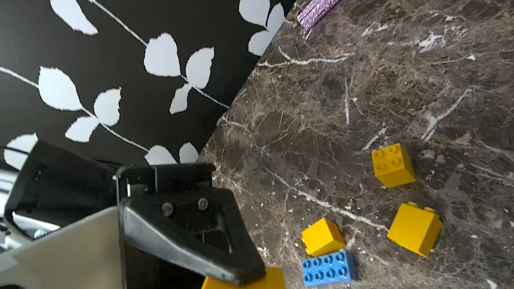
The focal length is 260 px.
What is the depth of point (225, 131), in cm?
68.7
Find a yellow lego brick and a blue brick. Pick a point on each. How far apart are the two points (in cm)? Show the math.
Yellow lego brick: pixel (392, 163), depth ≈ 29.9 cm
Blue brick: pixel (327, 268), depth ≈ 33.1 cm
Gap in the image plane ≈ 13.8 cm
Depth gap = 33.1 − 29.9 = 3.2 cm
Distance = √(gap in the image plane² + depth gap²) = √(13.8² + 3.2²) = 14.2 cm
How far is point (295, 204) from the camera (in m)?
0.432
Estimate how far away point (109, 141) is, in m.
0.710
